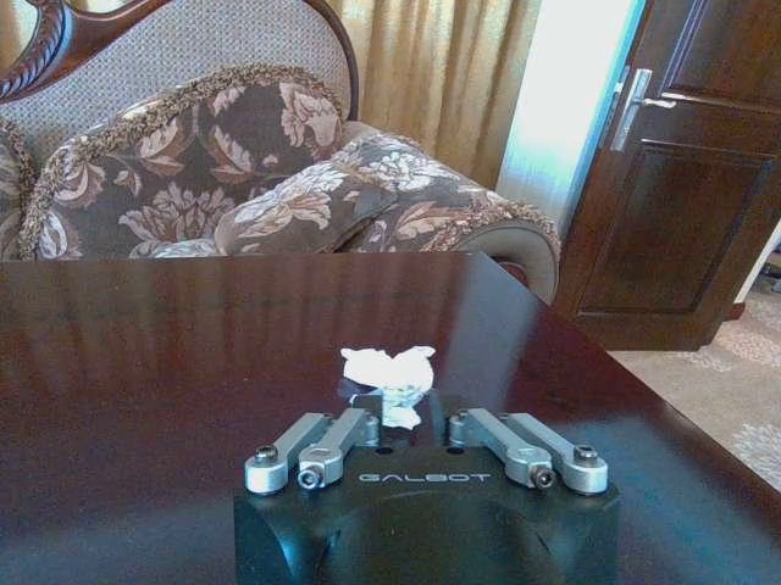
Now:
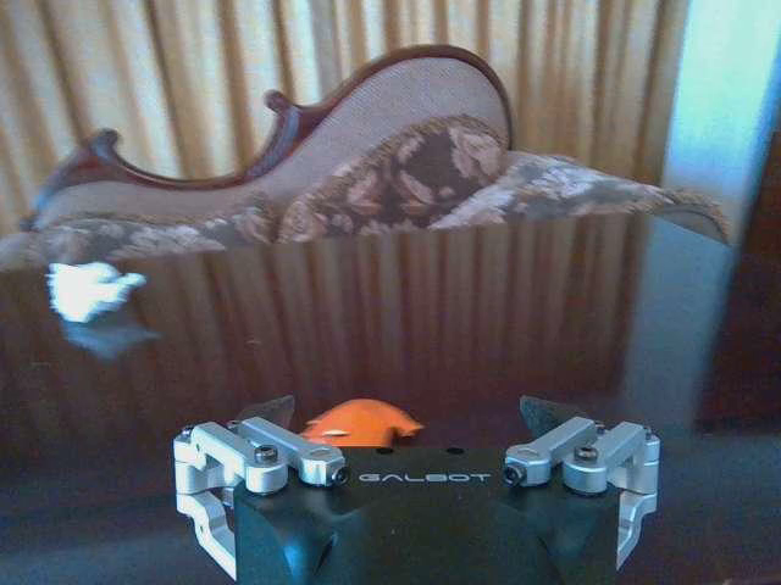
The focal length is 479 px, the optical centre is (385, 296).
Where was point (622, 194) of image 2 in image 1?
[463, 198]
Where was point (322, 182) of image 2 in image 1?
[105, 123]
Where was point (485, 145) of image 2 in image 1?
[321, 111]
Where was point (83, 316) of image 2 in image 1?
out of view
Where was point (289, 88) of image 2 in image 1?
out of view
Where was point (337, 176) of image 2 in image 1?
[125, 118]
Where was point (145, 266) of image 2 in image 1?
out of view
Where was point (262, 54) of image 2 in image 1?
out of view
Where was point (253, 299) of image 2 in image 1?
out of view
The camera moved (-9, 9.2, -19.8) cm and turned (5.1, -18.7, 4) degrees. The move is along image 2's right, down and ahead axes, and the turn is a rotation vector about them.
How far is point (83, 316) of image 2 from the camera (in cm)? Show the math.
In image 1: out of view, so can't triangulate
Depth ≈ 39.0 cm
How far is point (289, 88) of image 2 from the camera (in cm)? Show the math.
In image 1: out of view, so can't triangulate
Depth ≈ 203.1 cm
